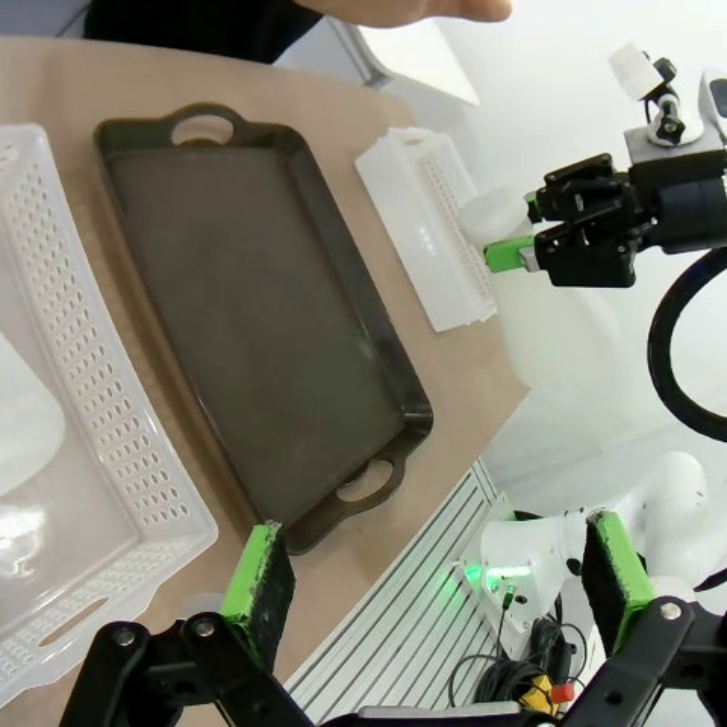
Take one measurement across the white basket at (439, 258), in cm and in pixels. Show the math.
Real span ≈ 28.7 cm
Opposite edges: (392, 129), (483, 319)
Apparent span = √((483 − 392)² + (319 − 129)²) = 211 px
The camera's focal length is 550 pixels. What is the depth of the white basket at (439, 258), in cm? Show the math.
Distance = focal length × real span / apparent span = 550 × 28.7 / 211 = 74.8 cm
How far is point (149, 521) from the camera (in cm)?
32.4
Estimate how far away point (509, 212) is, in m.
0.376
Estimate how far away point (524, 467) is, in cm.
189.3
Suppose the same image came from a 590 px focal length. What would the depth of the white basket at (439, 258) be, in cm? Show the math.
Distance = focal length × real span / apparent span = 590 × 28.7 / 211 = 80.3 cm
